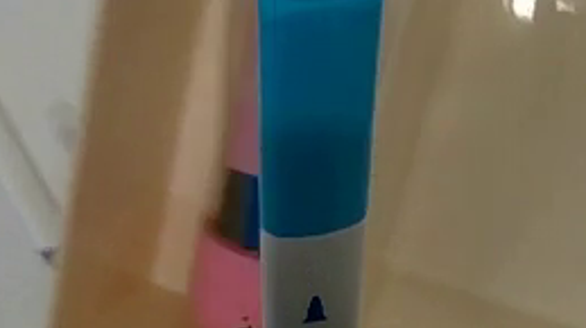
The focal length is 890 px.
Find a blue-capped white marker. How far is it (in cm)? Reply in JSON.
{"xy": [320, 5], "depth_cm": 8.7}
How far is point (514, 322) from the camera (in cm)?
28.7
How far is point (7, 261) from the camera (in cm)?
34.4
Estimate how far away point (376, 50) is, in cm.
9.3
